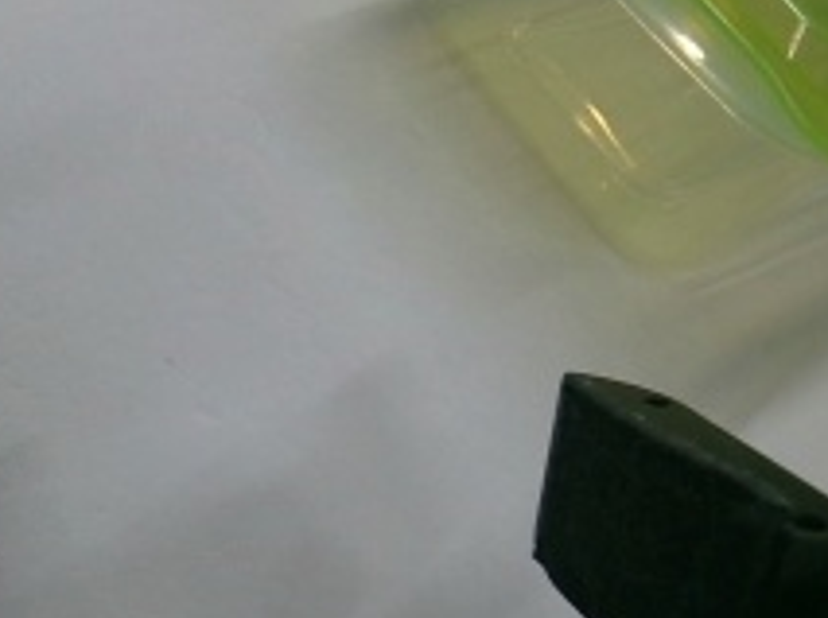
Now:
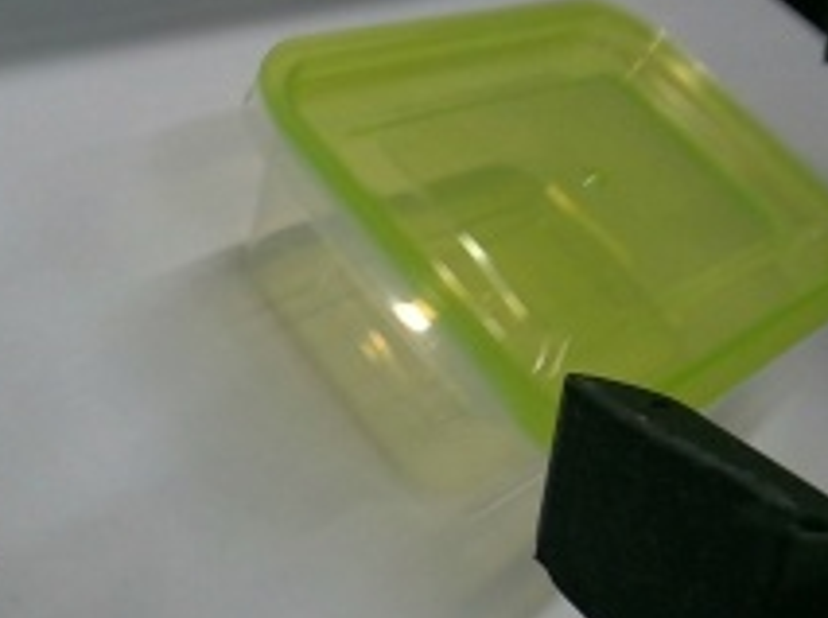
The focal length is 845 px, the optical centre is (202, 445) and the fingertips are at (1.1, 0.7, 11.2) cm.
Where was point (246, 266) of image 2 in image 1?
[425, 14]
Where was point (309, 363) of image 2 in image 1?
[502, 121]
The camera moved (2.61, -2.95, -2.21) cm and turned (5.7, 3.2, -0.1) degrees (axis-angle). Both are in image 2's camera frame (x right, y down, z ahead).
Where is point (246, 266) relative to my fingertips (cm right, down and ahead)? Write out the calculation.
Same point in image 1: (425, 14)
Lens distortion: small
Without the rotation = (425, 14) rotated by (-5.7, -3.2, 0.1) degrees = (367, 120)
Parallax in y = 120 - 266 = -146 px
Pixels from centre = 120 - 445 = -325 px
Depth = (focal length × move down - pixels from centre × move ahead) / parallax = (845 × (-2.95) - (-325) × (-2.21)) / (-146) = (-2492.75 - 718.25) / (-146) = -3211 / (-146) = 22.0 cm
Right of the camera = (x - centre x) × depth / focal length = (246 - 202) × 22.0 / 845 = 1.1 cm
Down from the camera = (y - centre y) × depth / focal length = (266 - 445) × 22.0 / 845 = -4.7 cm
Offset = (right, down, depth) - fingertips = (1.1, -4.7, 22.0) - (1.1, 0.7, 11.2) = (0.0, -5.4, 10.8) cm
Would the fingertips close on that exact spot? no
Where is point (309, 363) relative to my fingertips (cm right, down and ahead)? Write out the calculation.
Same point in image 1: (502, 121)
Lens distortion: small
Without the rotation = (502, 121) rotated by (-5.7, -3.2, 0.1) degrees = (442, 219)
Parallax in y = 219 - 363 = -144 px
Pixels from centre = 219 - 445 = -226 px
Depth = (focal length × move down - pixels from centre × move ahead) / parallax = (845 × (-2.95) - (-226) × (-2.21)) / (-144) = (-2492.75 - 499.46) / (-144) = -2992.21 / (-144) = 20.8 cm
Right of the camera = (x - centre x) × depth / focal length = (309 - 202) × 20.8 / 845 = 2.6 cm
Down from the camera = (y - centre y) × depth / focal length = (363 - 445) × 20.8 / 845 = -2.0 cm
Offset = (right, down, depth) - fingertips = (2.6, -2.0, 20.8) - (1.1, 0.7, 11.2) = (1.5, -2.7, 9.6) cm
Would the fingertips close on that exact spot? no
